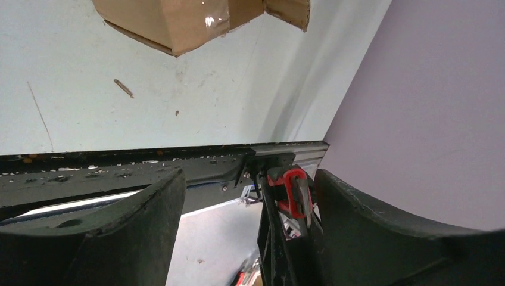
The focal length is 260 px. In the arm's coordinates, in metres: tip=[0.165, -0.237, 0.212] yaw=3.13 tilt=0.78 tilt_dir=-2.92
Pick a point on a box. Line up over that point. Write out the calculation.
Box: at (174, 25)
Spot straight below the gripper: (110, 65)
Gap right in the image ≈ 0.013 m
Gap up in the image ≈ 0.062 m
Image right, in the arm's axes = (cos(yaw), sin(yaw)) = (cos(3.13), sin(3.13)) = (-1.000, 0.012)
Image up, in the arm's axes = (-sin(yaw), cos(yaw)) = (-0.012, -1.000)
Move = gap right · image right + gap up · image up = 0.013 · (-1.000, 0.012) + 0.062 · (-0.012, -1.000) = (-0.014, -0.062) m
New position = tip + move = (0.165, -0.237) + (-0.014, -0.062) = (0.151, -0.299) m
Distance to move = √((-0.014)² + (-0.062)²) = 0.064 m
Lined up to begin with (within 0.02 m)? 0.064 ≥ 0.02, so no
